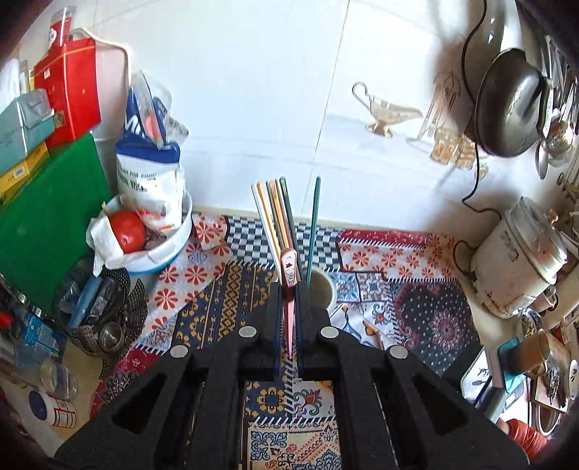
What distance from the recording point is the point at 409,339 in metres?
0.345

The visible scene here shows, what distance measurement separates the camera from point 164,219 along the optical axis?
299mm

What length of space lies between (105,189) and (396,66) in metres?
0.565

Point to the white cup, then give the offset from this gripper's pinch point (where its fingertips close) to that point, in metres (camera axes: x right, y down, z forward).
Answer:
(322,287), offset (0.047, 0.045, 0.183)

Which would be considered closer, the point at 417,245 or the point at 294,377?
the point at 294,377

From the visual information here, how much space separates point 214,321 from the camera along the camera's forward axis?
32.9 cm

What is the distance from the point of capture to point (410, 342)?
34.0cm

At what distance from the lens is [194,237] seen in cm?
42.5

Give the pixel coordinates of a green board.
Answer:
(47, 217)

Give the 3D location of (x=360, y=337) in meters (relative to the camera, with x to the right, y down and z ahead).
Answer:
(0.123, 0.183, 0.343)

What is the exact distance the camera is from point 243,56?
0.242 m

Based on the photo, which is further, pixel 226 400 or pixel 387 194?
pixel 387 194

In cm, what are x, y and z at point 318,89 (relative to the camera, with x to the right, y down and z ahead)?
(4.2, -21.4, 28.1)

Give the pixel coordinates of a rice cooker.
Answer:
(518, 257)

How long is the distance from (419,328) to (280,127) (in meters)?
0.458

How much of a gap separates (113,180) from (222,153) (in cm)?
27.0

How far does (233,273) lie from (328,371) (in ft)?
1.167

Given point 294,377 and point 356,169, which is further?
point 356,169

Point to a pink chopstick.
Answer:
[290, 268]

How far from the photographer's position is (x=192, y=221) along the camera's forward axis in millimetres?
399

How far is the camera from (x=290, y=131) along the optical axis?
33.4cm
